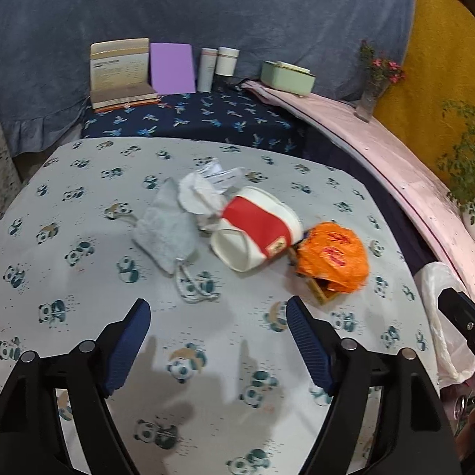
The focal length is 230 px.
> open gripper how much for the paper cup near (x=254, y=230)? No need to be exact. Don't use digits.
Ninety-six millimetres
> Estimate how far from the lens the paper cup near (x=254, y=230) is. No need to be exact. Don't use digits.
Two hundred twenty-four millimetres
